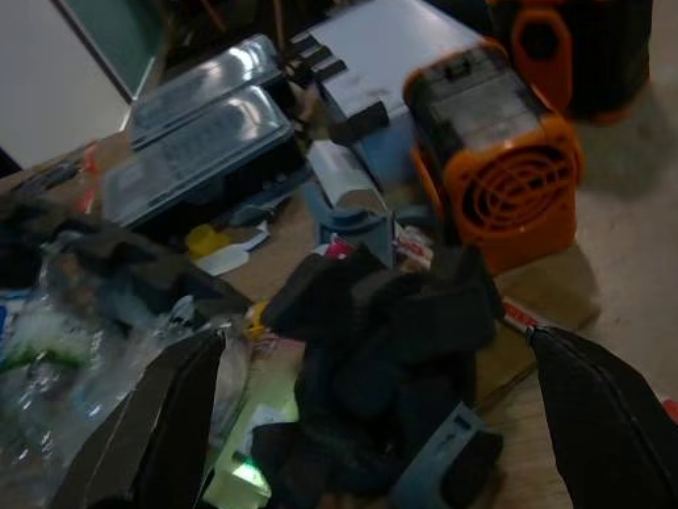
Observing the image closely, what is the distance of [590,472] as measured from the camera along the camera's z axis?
82 mm

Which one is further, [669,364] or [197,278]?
[197,278]

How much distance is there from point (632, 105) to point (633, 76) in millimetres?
16

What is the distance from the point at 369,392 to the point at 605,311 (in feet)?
0.403

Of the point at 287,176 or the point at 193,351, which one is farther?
the point at 287,176

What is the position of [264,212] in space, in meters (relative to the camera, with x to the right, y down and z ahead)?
(-0.053, -0.030, 0.380)

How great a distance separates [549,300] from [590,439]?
17.4cm

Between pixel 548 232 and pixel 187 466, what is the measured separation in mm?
217

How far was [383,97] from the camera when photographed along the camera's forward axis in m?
0.332

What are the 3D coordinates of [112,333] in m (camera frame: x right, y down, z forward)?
(-0.120, 0.041, 0.281)

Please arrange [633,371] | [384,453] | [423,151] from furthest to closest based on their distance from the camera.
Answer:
[423,151] > [384,453] > [633,371]

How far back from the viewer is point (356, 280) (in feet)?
0.622

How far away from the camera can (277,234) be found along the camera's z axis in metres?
0.368

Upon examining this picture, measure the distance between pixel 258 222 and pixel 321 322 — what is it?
211mm

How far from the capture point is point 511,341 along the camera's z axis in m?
0.238

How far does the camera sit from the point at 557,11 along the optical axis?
29.7 centimetres

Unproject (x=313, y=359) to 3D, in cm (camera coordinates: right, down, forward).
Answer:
(-0.9, 3.6, 18.6)

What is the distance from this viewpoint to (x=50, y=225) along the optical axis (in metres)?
0.365

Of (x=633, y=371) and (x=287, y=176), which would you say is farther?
(x=287, y=176)

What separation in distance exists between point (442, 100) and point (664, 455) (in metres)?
0.215

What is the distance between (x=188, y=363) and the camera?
91 millimetres

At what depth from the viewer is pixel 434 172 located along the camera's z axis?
0.854ft

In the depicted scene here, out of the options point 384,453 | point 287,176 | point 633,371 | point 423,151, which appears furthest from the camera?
point 287,176
